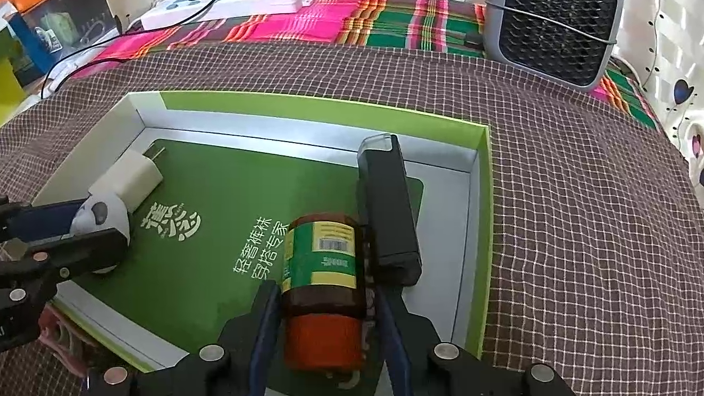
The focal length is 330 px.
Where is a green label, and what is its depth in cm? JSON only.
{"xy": [319, 250], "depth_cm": 11.2}
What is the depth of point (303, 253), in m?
0.11
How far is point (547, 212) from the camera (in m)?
0.15
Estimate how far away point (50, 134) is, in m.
0.25
